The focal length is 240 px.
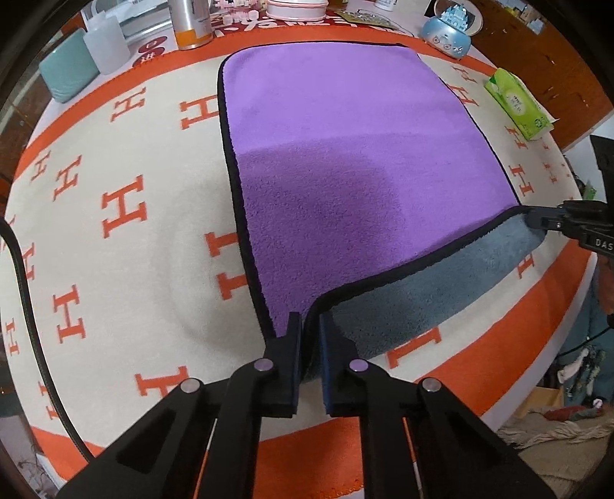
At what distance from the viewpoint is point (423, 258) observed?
0.481 ft

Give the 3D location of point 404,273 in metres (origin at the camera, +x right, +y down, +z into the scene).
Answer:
(0.064, 0.008, 0.142)

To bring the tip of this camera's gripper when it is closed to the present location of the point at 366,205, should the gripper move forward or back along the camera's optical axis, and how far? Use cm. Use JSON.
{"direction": "forward", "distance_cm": 2.6}

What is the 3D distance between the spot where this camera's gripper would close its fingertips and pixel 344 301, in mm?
26

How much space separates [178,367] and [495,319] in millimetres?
253

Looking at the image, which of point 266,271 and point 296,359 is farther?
point 266,271

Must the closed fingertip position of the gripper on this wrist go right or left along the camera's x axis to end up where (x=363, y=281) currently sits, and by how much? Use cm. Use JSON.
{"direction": "right", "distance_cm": 3.6}

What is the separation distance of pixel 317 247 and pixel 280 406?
100 mm

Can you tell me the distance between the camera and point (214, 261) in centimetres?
14.3

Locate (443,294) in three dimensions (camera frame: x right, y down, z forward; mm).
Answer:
(94, 23, 140)

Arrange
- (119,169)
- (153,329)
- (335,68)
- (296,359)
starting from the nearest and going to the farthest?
(296,359) < (153,329) < (119,169) < (335,68)

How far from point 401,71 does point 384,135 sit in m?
0.142

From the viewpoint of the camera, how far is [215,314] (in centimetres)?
13.6

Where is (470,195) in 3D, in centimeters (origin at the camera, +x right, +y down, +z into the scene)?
(15.1, -5.9, 17.3)

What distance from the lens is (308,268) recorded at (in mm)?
143

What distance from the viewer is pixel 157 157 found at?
155mm

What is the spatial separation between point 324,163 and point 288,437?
190 millimetres

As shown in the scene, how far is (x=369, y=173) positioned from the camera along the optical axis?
0.534 feet

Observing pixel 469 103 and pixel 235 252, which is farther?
pixel 469 103

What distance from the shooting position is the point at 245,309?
0.139 metres

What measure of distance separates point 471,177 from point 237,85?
0.241m

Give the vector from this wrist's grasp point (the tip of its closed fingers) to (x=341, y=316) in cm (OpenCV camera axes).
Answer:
(2.1, -0.3, 0.2)

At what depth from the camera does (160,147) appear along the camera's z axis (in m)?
0.157

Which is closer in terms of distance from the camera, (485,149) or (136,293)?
(136,293)

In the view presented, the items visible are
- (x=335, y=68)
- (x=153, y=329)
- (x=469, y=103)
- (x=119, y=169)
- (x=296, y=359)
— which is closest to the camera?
(x=296, y=359)

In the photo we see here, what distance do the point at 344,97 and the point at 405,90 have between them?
0.087 m

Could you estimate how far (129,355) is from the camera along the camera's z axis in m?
0.122
